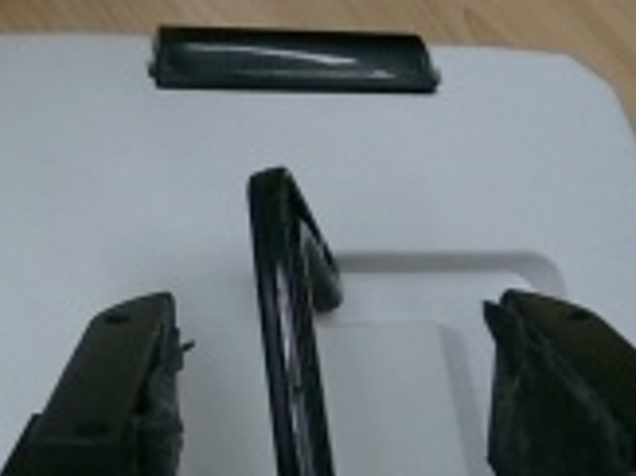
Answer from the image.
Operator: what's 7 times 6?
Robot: 7 times 6 is 42.
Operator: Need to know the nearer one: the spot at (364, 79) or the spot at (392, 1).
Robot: spot at (364, 79)
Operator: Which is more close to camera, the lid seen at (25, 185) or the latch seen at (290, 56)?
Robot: lid
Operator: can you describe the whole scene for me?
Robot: a pale grey or white object with rounded corners sits on a wooden-looking surface, with a shallow recess moulded into its top. one glossy black bar lies along its far edge and another black piece stands up near the middle. two dark gripper fingers reach in from the bottom left and bottom right.
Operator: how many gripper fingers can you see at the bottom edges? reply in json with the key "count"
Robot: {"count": 2}
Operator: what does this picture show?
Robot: it's a close-up of a pale, smooth surface with glossy black fittings on it, seen between two dark gripper fingers.
